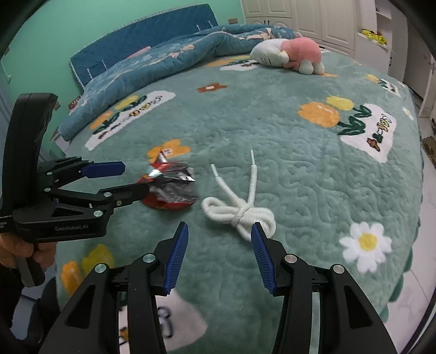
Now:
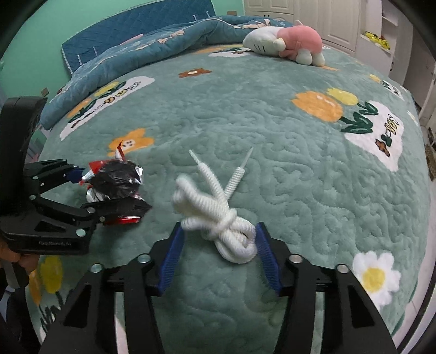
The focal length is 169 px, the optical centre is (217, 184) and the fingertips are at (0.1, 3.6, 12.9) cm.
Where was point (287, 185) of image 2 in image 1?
[297, 176]
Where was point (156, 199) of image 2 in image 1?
[200, 193]
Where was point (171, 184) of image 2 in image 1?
[213, 181]
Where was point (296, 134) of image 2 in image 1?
[302, 140]
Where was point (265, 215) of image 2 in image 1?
[283, 197]
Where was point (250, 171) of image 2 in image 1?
[271, 167]
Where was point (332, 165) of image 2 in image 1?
[328, 161]
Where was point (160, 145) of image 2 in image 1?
[198, 152]
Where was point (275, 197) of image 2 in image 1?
[290, 184]
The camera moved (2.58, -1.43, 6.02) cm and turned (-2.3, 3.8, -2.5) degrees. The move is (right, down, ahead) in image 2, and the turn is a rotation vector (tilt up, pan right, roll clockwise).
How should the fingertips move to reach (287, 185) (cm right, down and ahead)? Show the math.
Same point in image 1: (297, 176)
Lens distortion: small
Without the rotation = (297, 176) rotated by (2.3, -3.8, 2.5) degrees = (284, 173)
Shift in y = 173 - 185 = -12 px
Pixels from centre = 173 - 184 = -11 px
Depth = (focal length · move down - pixels from centre · move ahead) / shift = (169 · (-1.43) - (-11) · 6.02) / (-12) = (-241.67 - (-66.22)) / (-12) = -175.45 / (-12) = 14.6 cm
Right of the camera ≈ 6.5 cm
Down from the camera ≈ 0.0 cm
Offset = (right, down, depth) - fingertips = (6.5, 0.0, 14.6) - (0.1, 3.6, 12.9) = (6.4, -3.6, 1.7) cm
Between the fingers? no
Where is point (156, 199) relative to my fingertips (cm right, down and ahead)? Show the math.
Same point in image 1: (200, 193)
Lens distortion: too large to triangulate
Estimated depth ≈ 15.7 cm
Right of the camera ≈ -6.0 cm
Down from the camera ≈ 1.4 cm
Offset = (right, down, depth) - fingertips = (-6.0, 1.4, 15.7) - (0.1, 3.6, 12.9) = (-6.1, -2.2, 2.8) cm
Between the fingers? no
